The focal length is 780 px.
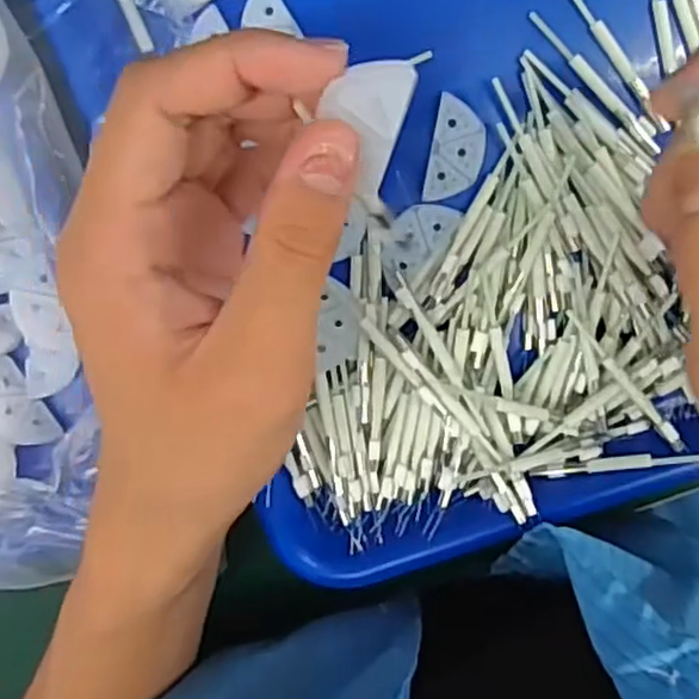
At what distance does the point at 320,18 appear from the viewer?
276 mm

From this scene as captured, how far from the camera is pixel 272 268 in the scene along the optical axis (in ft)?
0.592

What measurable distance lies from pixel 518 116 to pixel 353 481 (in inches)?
6.02

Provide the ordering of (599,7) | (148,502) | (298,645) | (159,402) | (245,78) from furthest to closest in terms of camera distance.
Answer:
(298,645), (599,7), (148,502), (159,402), (245,78)

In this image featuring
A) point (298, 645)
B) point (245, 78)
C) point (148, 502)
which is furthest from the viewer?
point (298, 645)

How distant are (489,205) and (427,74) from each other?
0.177 ft

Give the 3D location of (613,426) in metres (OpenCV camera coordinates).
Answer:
(0.106, 0.030, 0.308)

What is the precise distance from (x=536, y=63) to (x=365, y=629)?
0.225m

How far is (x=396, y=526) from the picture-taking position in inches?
12.44

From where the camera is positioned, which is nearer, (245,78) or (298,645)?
(245,78)

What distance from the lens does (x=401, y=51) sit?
279mm

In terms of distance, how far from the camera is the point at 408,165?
0.943 feet

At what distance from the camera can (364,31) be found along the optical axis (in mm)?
277

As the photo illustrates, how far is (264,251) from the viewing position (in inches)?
7.10

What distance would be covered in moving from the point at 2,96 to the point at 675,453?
0.898 feet

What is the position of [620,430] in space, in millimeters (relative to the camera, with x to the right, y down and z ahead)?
(109, 31, 309)

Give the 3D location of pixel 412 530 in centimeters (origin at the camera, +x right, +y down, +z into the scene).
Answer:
(2.6, 7.0, 31.5)

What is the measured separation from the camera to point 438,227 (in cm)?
29.4

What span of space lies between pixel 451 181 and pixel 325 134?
12.3 cm

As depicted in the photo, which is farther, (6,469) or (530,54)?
(6,469)

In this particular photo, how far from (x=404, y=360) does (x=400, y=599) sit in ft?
0.362

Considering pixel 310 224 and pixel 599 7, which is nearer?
pixel 310 224

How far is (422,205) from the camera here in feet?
0.958
